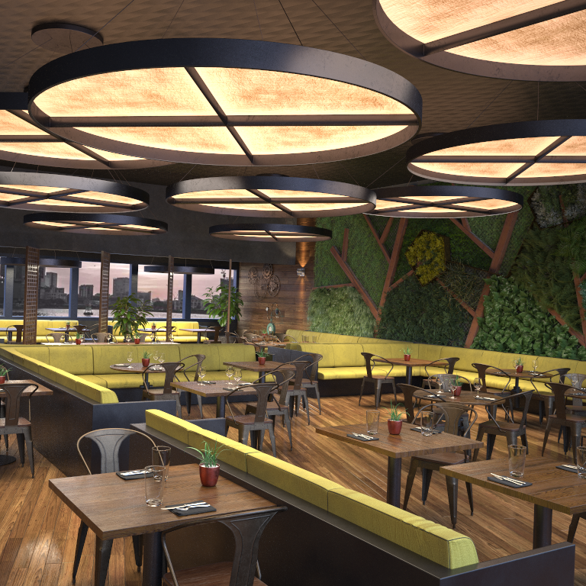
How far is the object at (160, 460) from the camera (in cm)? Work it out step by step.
Endpoints: (168, 446), (165, 480)
Actual size ≈ 19.0 cm
Apparent size = sqrt((168 - 165)^2 + (480 - 446)^2) = 34 px
Focal length ≈ 680 px
Distance from the camera = focal length * actual size / apparent size = 680 * 19.0 / 34 = 380.0 cm
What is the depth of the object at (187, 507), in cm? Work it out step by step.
Endpoints: (164, 506), (216, 509)
Actual size ≈ 24.5 cm
Apparent size = sqrt((216 - 164)^2 + (509 - 506)^2) = 52 px
Distance from the camera = focal length * actual size / apparent size = 680 * 24.5 / 52 = 320.4 cm
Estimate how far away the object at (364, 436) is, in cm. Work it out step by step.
Endpoints: (347, 433), (376, 440)
Actual size ≈ 22.5 cm
Apparent size = sqrt((376 - 347)^2 + (440 - 433)^2) = 30 px
Distance from the camera = focal length * actual size / apparent size = 680 * 22.5 / 30 = 510.0 cm
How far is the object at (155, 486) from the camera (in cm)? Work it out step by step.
Endpoints: (155, 465), (155, 506)
Actual size ≈ 20.2 cm
Apparent size = 506 - 465 = 41 px
Distance from the camera = focal length * actual size / apparent size = 680 * 20.2 / 41 = 335.0 cm
